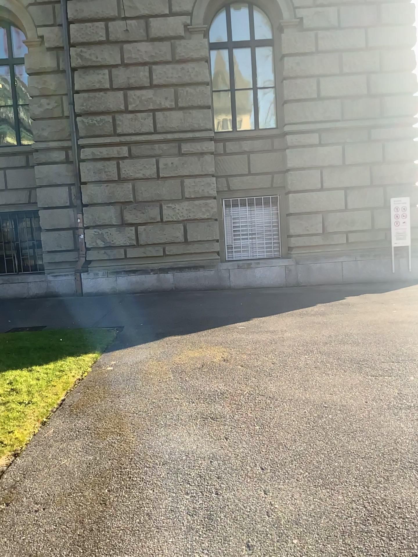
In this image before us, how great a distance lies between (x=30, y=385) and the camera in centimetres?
436

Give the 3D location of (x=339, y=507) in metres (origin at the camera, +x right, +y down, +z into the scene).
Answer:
(0.67, 1.19, 2.34)

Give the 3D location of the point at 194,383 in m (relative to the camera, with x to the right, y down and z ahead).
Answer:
(-0.13, 1.03, 4.32)

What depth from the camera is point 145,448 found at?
3.04 meters

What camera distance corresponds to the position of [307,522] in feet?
7.34

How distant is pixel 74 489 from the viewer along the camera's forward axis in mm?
2605

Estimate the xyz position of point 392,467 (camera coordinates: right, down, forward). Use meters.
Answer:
(1.06, 1.13, 2.67)

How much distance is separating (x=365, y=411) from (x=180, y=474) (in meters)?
1.54

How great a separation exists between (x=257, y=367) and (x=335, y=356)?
0.86 meters

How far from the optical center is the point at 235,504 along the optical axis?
2.40 metres

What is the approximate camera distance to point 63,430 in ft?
11.0

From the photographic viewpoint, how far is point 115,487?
2.60 meters

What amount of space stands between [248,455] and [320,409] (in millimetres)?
892

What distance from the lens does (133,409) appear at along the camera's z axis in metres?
3.73

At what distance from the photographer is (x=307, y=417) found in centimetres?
339
